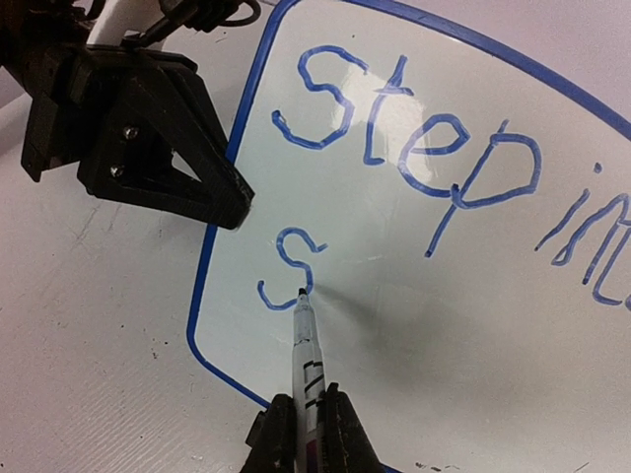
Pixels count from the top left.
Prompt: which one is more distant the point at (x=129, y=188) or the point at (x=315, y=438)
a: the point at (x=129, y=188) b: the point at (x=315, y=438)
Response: a

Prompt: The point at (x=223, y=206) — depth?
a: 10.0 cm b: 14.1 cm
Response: b

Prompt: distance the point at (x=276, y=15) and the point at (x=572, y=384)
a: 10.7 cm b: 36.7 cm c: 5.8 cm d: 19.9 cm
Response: d

